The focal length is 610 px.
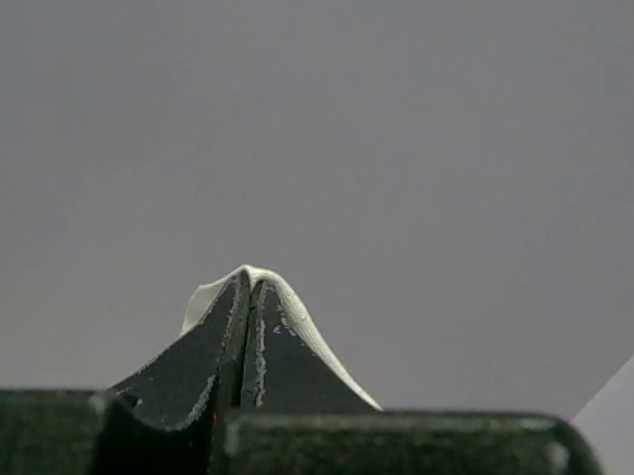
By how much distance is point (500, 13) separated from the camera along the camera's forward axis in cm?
65.3

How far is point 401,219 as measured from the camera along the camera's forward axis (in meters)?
0.76

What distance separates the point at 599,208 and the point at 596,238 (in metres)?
0.05

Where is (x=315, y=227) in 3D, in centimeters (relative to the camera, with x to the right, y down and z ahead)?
(-0.3, -1.2, 74.0)

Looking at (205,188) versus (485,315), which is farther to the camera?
(485,315)

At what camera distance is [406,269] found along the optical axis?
31.83 inches

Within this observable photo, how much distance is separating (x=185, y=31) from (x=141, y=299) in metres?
0.33

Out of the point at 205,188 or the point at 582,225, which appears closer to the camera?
the point at 205,188

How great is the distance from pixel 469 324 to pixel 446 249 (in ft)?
0.49

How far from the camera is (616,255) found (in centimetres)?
88.7

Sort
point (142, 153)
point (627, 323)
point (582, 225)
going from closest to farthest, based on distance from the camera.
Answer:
point (142, 153)
point (582, 225)
point (627, 323)

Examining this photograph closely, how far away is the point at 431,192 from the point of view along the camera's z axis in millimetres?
754

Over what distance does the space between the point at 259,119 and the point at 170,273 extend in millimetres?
221

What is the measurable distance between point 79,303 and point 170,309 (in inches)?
4.33

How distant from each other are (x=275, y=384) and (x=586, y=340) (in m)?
1.00

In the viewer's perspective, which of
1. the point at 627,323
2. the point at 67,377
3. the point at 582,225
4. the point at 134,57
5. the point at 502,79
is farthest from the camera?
the point at 627,323

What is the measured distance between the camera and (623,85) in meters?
0.74

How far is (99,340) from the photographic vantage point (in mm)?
752

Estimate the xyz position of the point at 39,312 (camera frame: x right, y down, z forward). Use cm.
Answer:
(-33.5, 9.1, 71.0)

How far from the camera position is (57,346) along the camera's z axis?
742 millimetres

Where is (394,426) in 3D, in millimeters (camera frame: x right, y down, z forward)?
(4, 10, 33)

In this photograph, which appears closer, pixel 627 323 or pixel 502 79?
pixel 502 79

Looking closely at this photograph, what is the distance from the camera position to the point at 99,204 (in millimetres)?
657
